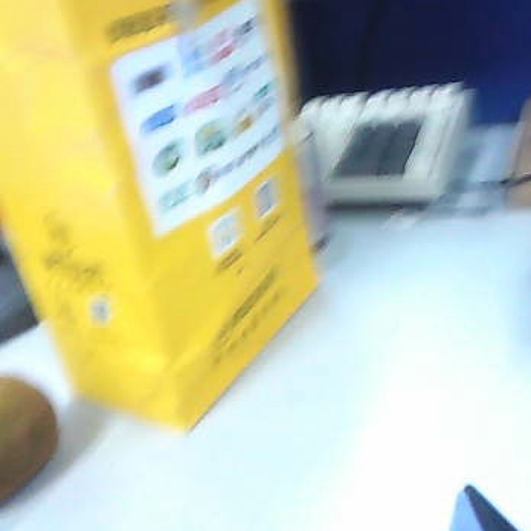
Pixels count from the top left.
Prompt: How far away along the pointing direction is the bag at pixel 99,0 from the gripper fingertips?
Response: 8.9 in

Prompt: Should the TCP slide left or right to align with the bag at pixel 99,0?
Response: left

